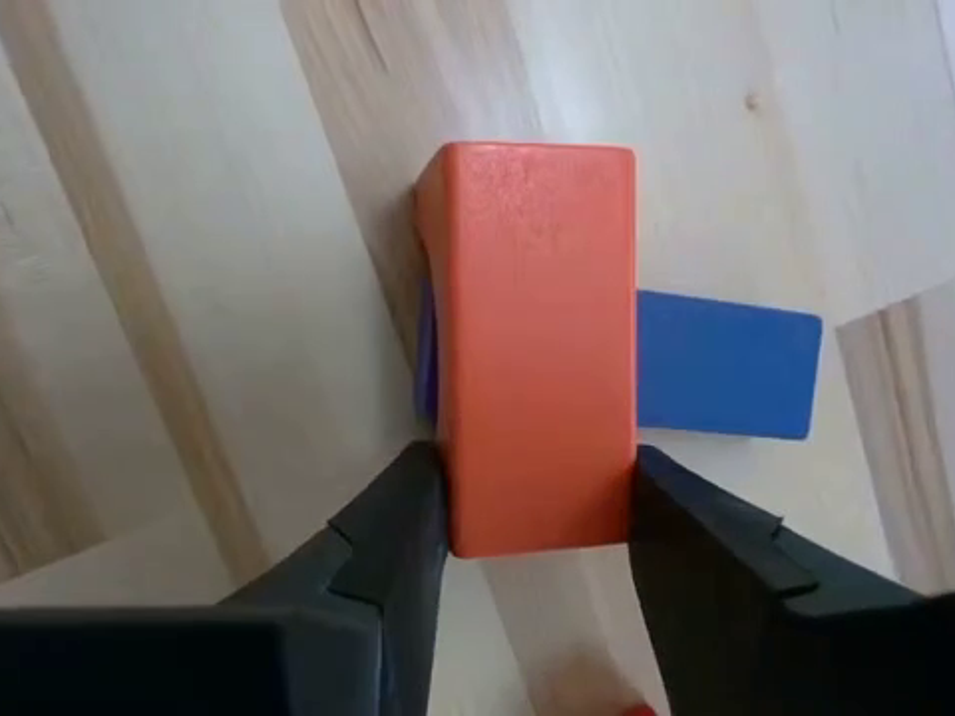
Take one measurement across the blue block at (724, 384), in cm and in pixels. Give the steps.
True size ≈ 2.3 cm
Edges: (720, 432), (731, 303)
Apparent size = √((731 - 720)² + (432 - 303)²) = 129 px
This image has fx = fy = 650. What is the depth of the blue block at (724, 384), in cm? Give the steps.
Distance from the camera = focal length × true size / apparent size = 650 × 2.3 / 129 = 11.6 cm
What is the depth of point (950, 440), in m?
0.147
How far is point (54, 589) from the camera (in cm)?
10.9
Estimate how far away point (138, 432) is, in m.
0.110
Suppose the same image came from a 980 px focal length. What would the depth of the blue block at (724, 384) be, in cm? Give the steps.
Distance from the camera = focal length × true size / apparent size = 980 × 2.3 / 129 = 17.5 cm
